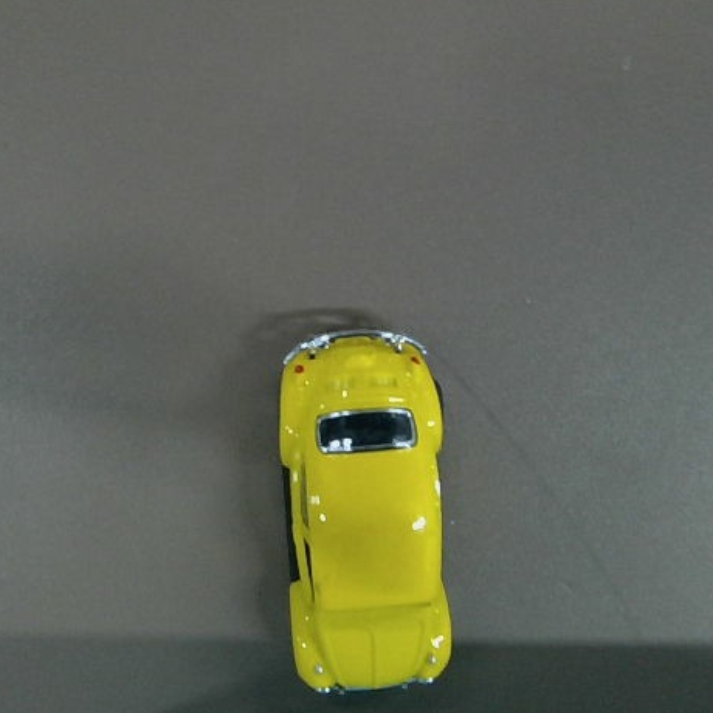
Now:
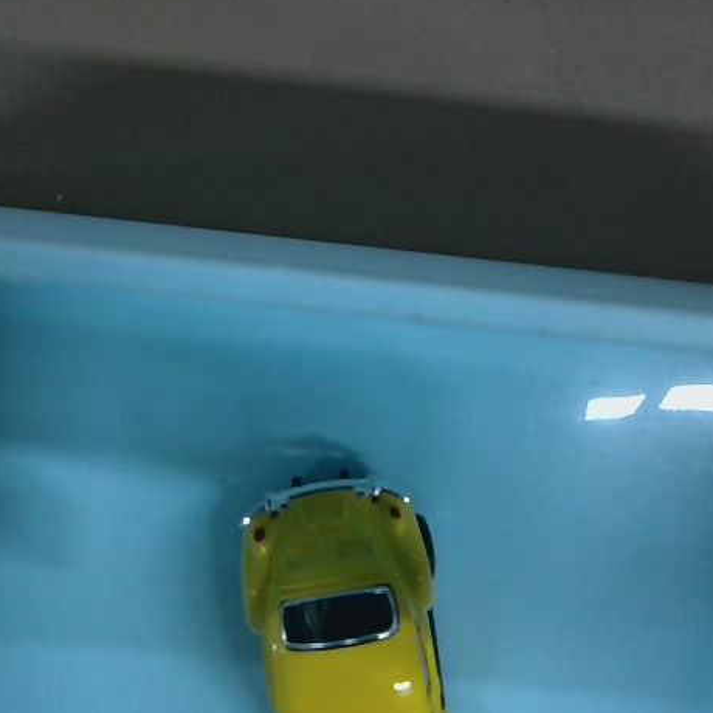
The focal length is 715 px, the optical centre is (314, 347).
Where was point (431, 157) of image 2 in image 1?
[582, 690]
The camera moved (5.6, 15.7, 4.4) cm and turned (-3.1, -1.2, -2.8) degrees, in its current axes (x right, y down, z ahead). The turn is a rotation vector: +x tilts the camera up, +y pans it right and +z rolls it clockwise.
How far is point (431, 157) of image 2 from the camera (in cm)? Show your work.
Match in image 1: (582, 690)
Lens distortion: small
Without the rotation = (582, 690) rotated by (3.1, 1.2, 2.8) degrees = (576, 659)
Disparity in y = 659 − 157 = 502 px
Pixels from centre = 659 − 347 = 312 px
Depth = (focal length × move down − pixels from centre × move ahead) / disparity = (715 × 15.7 − 312 × 4.4) / 502 = (11225.5 − 1372.8) / 502 = 9852.7 / 502 = 19.6 cm
